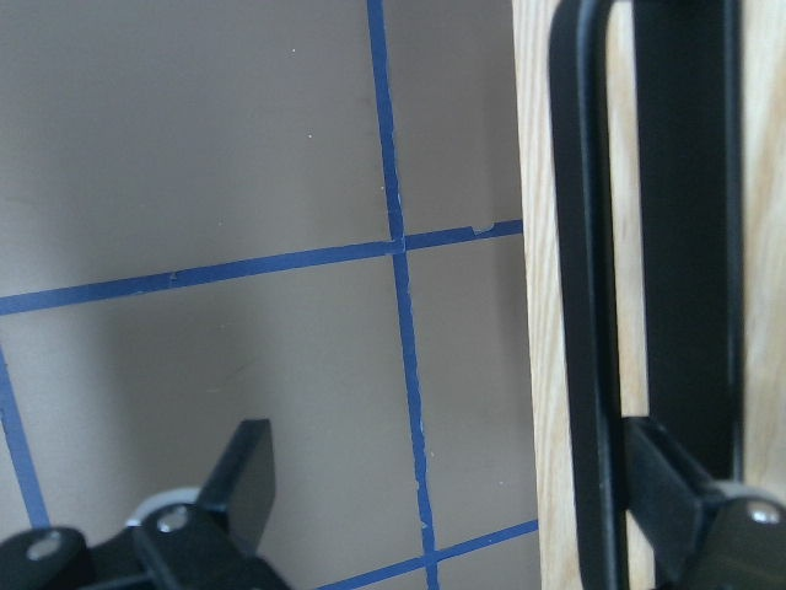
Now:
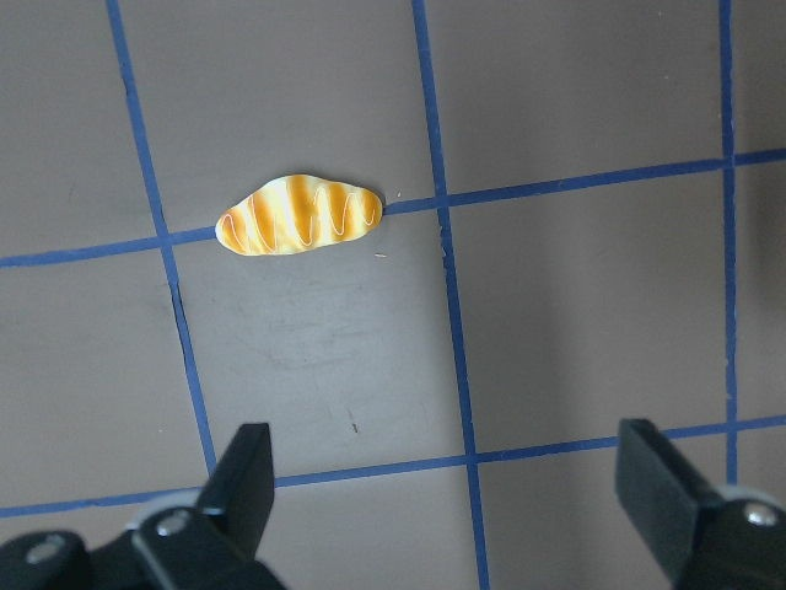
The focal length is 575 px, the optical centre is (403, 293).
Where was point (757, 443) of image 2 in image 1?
[459, 571]
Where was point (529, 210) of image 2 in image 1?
[131, 317]
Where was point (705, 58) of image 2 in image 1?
[358, 115]
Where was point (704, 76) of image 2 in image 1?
[359, 139]
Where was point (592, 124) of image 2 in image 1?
[213, 197]
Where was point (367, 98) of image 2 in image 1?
out of view
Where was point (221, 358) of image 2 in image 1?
out of view
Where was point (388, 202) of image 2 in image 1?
out of view
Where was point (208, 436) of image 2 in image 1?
out of view
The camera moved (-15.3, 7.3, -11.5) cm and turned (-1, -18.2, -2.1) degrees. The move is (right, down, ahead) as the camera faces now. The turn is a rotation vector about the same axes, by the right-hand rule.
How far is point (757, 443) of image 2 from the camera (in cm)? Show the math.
In image 1: (459, 571)
Lens distortion: small
With the camera's turn undone = (459, 571) rotated by (1, 18.2, 2.1) degrees = (643, 587)
Disparity in y = 587 - 443 = 144 px
Pixels from centre = 587 - 293 = 294 px
Depth = (focal length · move down - pixels from centre · move ahead) / disparity = (575 · 7.3 - 294 · (-11.5)) / 144 = (4197.5 - (-3381)) / 144 = 7578.5 / 144 = 52.6 cm
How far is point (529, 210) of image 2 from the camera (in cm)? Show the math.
In image 1: (131, 317)
Lens distortion: small
With the camera's turn undone = (131, 317) rotated by (1, 18.2, 2.1) degrees = (331, 299)
Disparity in x = 331 - 529 = -198 px
Pixels from centre = 331 - 403 = -72 px
Depth = (focal length · move right - pixels from centre · move ahead) / disparity = (575 · (-15.3) - (-72) · (-11.5)) / (-198) = (-8797.5 - 828) / (-198) = -9625.5 / (-198) = 48.6 cm
